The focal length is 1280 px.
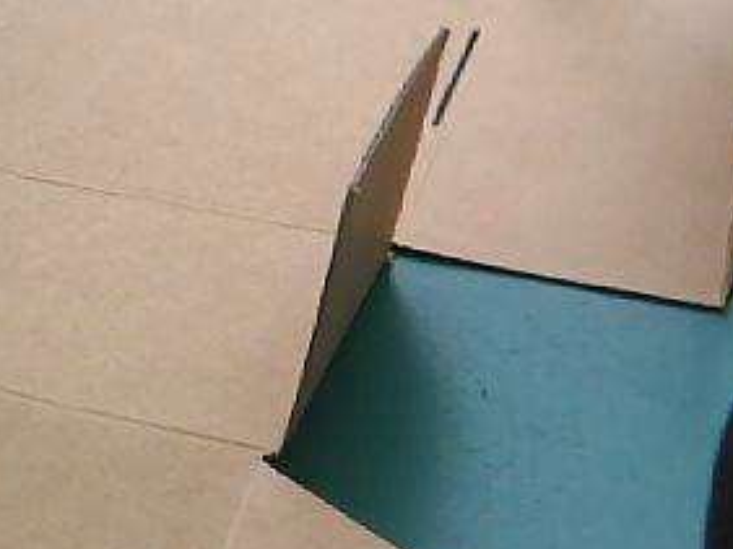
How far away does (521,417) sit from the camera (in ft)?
1.185

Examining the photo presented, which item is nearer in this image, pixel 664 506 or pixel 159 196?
pixel 664 506

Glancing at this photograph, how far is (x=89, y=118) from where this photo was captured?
466 mm

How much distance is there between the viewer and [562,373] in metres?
0.372

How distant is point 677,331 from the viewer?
38.1cm

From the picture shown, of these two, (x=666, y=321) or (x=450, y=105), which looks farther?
(x=450, y=105)

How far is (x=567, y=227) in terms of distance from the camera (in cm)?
41.2

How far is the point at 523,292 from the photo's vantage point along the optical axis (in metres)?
0.395

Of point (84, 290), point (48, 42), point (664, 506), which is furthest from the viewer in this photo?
point (48, 42)

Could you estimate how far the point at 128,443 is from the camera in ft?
1.178

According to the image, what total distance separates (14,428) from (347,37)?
0.686ft

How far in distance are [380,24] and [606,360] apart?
0.187 metres

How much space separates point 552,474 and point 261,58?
21.4cm

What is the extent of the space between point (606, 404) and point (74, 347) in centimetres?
15.6

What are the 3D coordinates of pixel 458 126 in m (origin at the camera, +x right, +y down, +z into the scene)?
(0.033, -0.052, 0.452)

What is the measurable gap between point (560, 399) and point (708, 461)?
4.2 centimetres

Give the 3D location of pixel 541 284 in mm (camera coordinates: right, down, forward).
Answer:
(53, 3, 396)

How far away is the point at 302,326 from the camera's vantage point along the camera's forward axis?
15.27 inches

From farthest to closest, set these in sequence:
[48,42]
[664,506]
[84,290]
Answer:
[48,42]
[84,290]
[664,506]

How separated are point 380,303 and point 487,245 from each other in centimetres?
4.0

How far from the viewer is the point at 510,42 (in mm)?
486

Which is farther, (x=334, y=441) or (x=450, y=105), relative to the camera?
(x=450, y=105)

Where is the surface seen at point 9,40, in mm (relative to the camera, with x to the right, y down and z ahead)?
(-144, -94, 505)
